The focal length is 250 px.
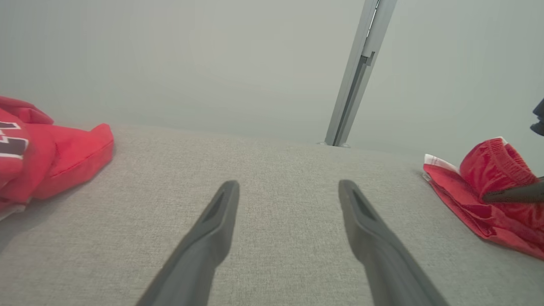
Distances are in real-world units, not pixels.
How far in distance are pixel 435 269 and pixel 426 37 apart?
616 mm

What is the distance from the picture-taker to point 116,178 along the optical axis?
258mm

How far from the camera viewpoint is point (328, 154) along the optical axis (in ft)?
1.268

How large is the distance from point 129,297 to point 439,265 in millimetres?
248

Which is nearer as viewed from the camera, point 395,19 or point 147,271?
point 147,271

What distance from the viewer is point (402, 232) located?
23.6 cm

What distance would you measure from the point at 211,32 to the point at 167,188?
448 millimetres

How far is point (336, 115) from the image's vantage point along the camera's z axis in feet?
2.303

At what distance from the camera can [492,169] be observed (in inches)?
10.64

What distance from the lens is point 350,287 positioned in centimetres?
17.9

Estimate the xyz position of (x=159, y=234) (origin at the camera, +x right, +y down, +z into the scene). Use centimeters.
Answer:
(-8.9, 6.6, 20.2)

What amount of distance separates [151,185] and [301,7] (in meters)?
0.508

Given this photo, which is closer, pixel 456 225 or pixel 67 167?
pixel 67 167

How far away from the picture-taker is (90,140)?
28.0 cm

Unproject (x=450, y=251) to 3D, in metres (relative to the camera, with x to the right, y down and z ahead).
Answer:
(0.174, 0.096, 0.222)

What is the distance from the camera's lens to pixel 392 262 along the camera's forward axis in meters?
0.063

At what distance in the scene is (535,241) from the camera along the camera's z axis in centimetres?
23.2

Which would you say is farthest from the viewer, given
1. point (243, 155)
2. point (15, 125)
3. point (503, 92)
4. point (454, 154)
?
point (454, 154)

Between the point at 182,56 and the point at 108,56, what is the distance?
16.1cm

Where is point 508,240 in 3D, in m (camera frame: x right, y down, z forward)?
(0.250, 0.092, 0.232)

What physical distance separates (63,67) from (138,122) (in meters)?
0.188

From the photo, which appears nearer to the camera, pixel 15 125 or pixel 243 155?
pixel 15 125

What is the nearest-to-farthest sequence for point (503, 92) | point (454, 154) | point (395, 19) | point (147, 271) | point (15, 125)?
point (147, 271), point (15, 125), point (395, 19), point (503, 92), point (454, 154)
